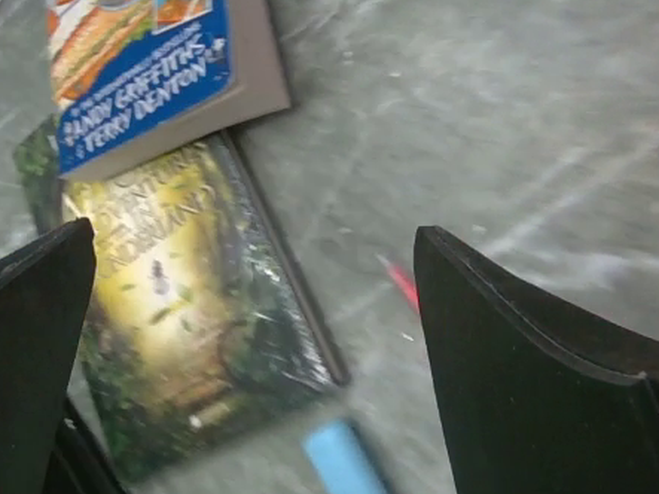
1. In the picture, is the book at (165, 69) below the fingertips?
no
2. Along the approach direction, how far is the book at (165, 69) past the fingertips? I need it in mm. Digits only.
150
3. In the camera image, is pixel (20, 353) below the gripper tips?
yes
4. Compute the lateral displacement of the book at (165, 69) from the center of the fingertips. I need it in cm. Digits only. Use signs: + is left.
+4.8
